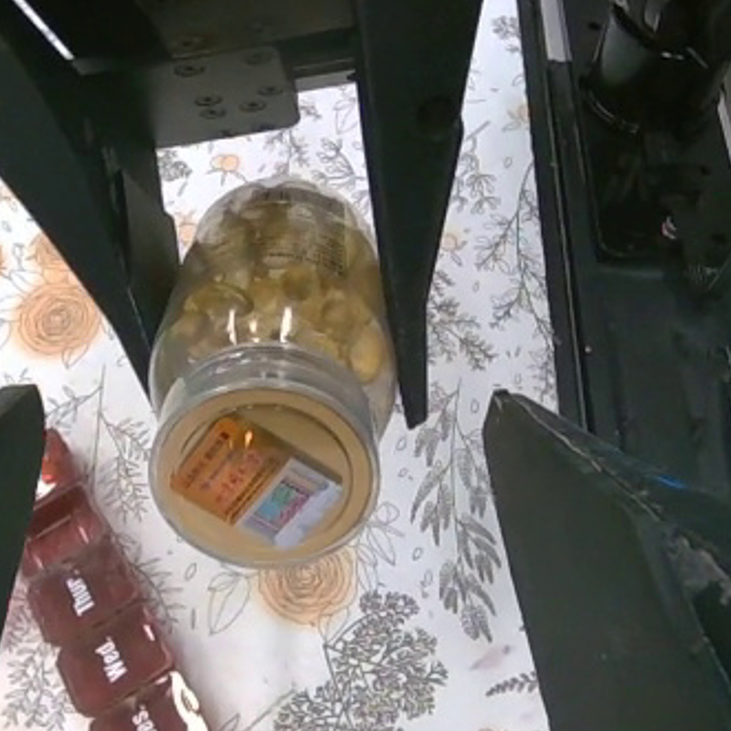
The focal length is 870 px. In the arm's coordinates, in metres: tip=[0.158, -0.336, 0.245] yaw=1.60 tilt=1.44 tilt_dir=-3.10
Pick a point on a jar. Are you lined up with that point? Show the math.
Jar: at (272, 354)
Spot straight below the gripper: (264, 410)
Offset right in the image ≈ 0.001 m
Offset up in the image ≈ 0.009 m
Image right, in the arm's axes = (cos(yaw), sin(yaw)) = (cos(1.60), sin(1.60)) = (-0.029, 1.000)
Image up, in the arm's axes = (-sin(yaw), cos(yaw)) = (-1.000, -0.029)
Move = offset right × image right + offset up × image up = 0.001 × (-0.029, 1.000) + 0.009 × (-1.000, -0.029) = (-0.009, 0.001) m
Target = tip + move = (0.158, -0.336) + (-0.009, 0.001) = (0.149, -0.335) m
Distance to move = √((-0.009)² + 0.001²) = 0.009 m
Lined up (within 0.02 m)? 0.009 < 0.02, so yes
